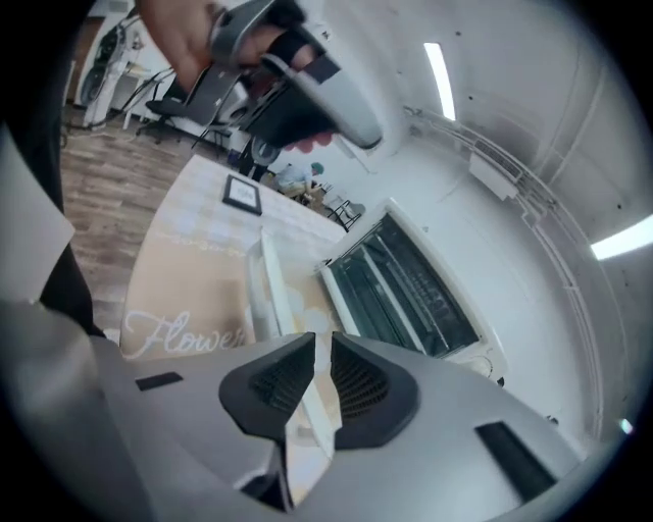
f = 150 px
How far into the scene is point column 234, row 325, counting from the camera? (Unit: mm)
about 195 millimetres
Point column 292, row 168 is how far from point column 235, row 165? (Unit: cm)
about 96.6 centimetres
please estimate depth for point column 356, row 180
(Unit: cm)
about 367.6 centimetres
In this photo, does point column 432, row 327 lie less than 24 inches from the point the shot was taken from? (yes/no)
yes
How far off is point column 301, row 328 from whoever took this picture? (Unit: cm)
about 27.6 centimetres
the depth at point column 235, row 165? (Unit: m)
about 2.055 metres
